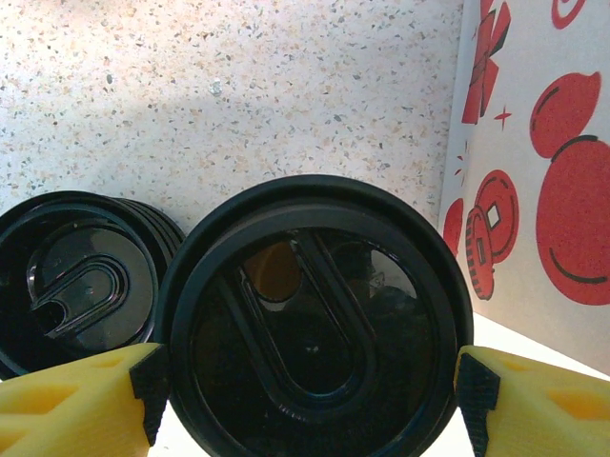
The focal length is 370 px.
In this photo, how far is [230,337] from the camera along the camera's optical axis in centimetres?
9.5

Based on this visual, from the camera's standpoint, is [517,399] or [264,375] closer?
[517,399]

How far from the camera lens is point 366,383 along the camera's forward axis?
0.09 m

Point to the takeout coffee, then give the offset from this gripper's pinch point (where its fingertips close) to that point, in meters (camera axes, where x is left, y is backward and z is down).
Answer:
(310, 333), offset (0.000, -0.003, -0.007)

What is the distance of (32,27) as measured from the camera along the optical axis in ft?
0.72

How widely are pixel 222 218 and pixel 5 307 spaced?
0.13 metres

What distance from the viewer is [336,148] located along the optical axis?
0.698ft

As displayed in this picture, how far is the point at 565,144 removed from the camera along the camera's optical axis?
100mm

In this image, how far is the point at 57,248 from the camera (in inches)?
6.81

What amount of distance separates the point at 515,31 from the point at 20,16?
0.27m

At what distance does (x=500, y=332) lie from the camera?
0.21m

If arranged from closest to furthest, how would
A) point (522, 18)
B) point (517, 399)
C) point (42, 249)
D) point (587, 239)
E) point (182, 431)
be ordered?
point (517, 399) → point (587, 239) → point (522, 18) → point (42, 249) → point (182, 431)

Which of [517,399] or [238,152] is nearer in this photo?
[517,399]

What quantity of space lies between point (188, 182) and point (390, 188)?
0.382 ft

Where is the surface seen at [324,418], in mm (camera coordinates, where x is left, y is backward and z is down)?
(-5, -93, 48)

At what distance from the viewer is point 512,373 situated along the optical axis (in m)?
0.07

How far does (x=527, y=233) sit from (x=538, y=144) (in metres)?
0.03

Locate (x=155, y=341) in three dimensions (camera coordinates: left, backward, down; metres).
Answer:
(0.039, -0.097, 0.030)
